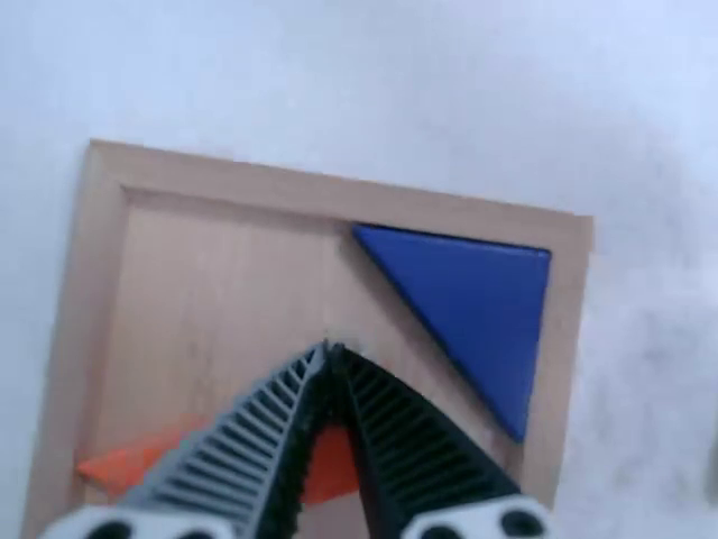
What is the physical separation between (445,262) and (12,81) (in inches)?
4.49

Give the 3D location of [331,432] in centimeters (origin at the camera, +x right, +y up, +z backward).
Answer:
(-0.6, -4.0, -12.3)

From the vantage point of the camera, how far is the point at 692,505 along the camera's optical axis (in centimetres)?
13.5

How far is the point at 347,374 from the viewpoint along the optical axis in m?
0.112

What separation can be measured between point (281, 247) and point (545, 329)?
2.79 inches

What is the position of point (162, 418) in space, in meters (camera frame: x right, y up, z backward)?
(-0.048, -0.037, -0.125)

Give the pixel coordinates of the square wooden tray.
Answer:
[338, 184]

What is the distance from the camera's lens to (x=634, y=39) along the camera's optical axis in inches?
5.22

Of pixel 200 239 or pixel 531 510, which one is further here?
pixel 200 239

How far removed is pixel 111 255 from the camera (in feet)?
0.407

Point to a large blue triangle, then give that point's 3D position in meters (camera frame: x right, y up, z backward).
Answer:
(472,298), at (0.029, -0.007, -0.128)

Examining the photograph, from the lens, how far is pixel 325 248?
12.8 cm

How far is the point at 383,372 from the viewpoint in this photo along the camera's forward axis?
0.367ft

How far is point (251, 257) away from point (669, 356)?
0.367 ft

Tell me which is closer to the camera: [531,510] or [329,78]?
[531,510]

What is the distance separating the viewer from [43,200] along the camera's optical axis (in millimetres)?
123

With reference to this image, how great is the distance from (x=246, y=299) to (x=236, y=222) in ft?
0.063

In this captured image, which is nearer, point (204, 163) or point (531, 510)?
point (531, 510)

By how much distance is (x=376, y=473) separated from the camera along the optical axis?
8.8 centimetres
